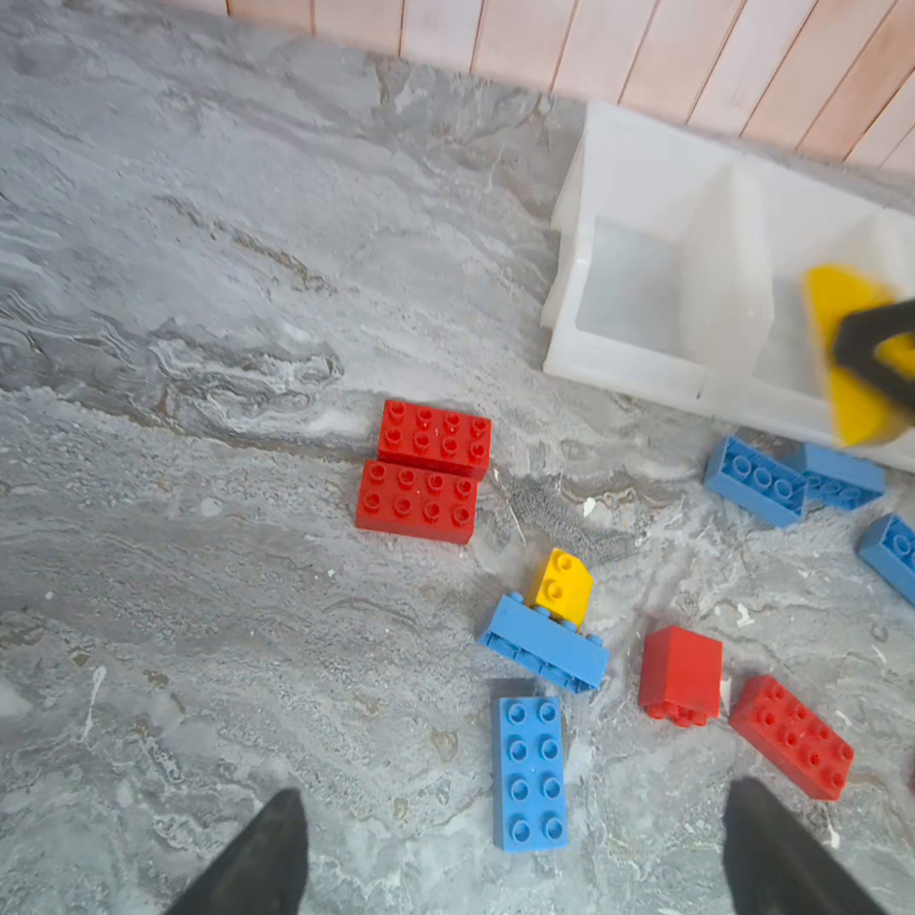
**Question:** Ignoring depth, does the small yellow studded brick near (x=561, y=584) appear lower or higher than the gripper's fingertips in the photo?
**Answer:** Higher

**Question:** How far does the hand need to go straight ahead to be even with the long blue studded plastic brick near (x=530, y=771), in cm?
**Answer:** 12.8 centimeters

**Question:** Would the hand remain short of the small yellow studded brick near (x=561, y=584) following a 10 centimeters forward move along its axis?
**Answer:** Yes

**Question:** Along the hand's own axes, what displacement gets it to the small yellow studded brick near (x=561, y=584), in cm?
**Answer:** Right 2.7 centimeters, then down 9.0 centimeters, then forward 19.0 centimeters

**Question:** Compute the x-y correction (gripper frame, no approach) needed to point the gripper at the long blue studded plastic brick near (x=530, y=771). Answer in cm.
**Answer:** Right 0.9 centimeters, then down 14.9 centimeters

